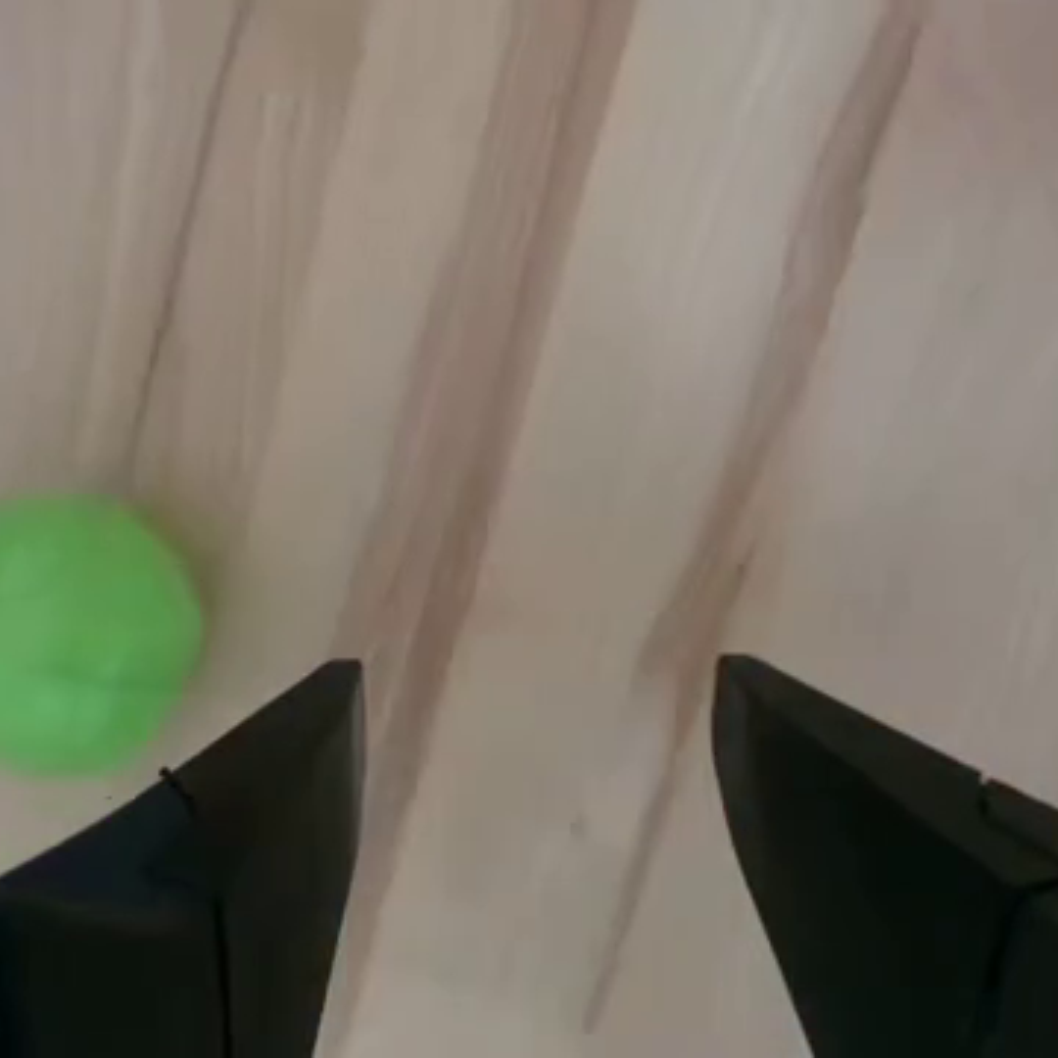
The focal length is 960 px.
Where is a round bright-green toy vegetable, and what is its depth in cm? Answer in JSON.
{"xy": [60, 633], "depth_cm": 15.4}
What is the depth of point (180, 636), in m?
0.170
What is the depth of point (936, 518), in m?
0.167
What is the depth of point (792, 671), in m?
0.174
